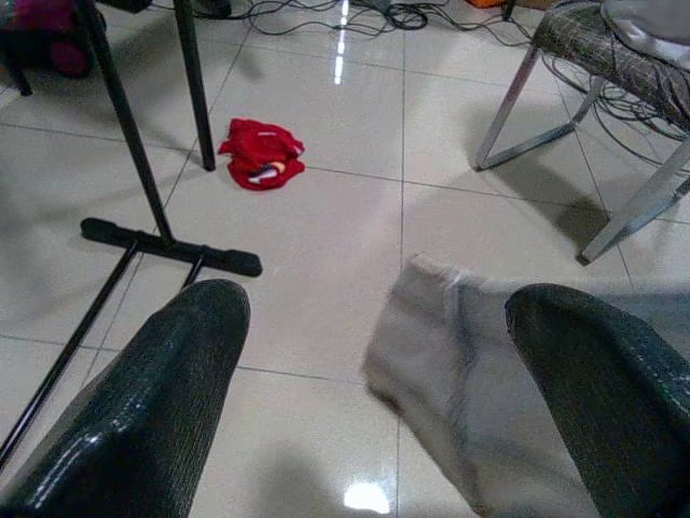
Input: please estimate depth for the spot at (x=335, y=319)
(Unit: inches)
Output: Approximately 35.1 inches.
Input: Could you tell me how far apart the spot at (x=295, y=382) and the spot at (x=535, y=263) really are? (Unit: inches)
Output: Approximately 24.2 inches.
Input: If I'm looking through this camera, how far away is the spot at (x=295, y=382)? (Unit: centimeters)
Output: Approximately 81.6 centimeters.
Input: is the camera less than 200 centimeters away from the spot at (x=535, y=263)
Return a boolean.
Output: True
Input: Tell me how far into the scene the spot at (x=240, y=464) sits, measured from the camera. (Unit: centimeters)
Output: Approximately 73.1 centimeters.
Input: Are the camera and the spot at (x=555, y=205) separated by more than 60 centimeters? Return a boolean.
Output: True
